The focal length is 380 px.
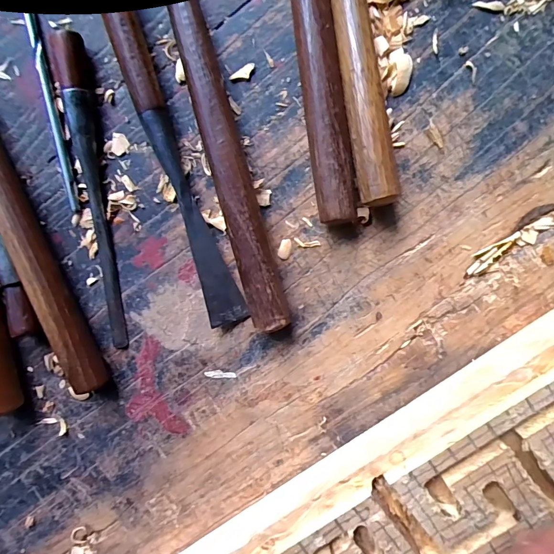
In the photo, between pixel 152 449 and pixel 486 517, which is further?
pixel 152 449

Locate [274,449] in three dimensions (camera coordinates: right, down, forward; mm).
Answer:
(-1, 94, 208)

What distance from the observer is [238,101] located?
0.185m

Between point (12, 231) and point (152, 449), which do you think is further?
point (152, 449)

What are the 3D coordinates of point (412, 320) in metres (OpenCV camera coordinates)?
(0.070, 0.022, 0.197)

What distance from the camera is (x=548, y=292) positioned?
7.62 inches

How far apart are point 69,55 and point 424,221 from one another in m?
0.183

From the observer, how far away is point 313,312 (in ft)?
0.648

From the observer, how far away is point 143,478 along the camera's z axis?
0.699 feet

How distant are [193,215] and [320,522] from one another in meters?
0.161

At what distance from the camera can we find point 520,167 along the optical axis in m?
0.186

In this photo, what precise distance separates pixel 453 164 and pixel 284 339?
121 millimetres

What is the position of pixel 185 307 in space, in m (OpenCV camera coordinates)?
(-0.048, 0.016, 0.199)

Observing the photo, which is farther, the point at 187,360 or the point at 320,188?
the point at 187,360

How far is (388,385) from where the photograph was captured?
202 mm

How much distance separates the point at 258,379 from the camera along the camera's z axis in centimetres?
20.3

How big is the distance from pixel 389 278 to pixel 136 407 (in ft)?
0.495

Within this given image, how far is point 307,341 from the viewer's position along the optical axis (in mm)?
199

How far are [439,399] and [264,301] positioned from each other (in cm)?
9.9

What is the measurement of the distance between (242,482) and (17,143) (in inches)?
8.37

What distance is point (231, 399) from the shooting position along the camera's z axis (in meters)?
0.205
